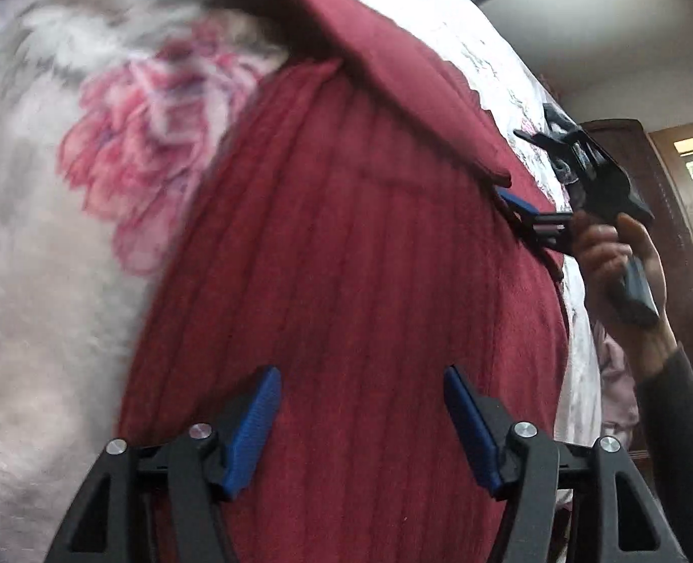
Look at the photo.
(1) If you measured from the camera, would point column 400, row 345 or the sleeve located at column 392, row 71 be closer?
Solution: point column 400, row 345
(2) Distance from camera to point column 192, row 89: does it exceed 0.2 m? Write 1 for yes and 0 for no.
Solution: 0
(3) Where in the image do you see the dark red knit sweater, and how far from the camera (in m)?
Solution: column 362, row 268, 0.15 m
